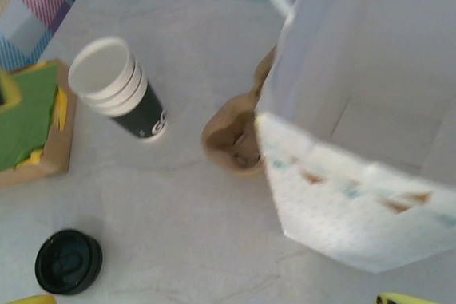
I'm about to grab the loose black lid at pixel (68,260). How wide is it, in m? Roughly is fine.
About 0.09 m
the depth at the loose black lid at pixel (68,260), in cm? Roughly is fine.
About 45 cm
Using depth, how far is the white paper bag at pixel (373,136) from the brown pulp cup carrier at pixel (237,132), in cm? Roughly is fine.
About 18 cm
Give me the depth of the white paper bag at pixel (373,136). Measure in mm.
About 399 mm
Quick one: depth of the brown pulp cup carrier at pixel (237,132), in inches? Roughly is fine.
About 17 in
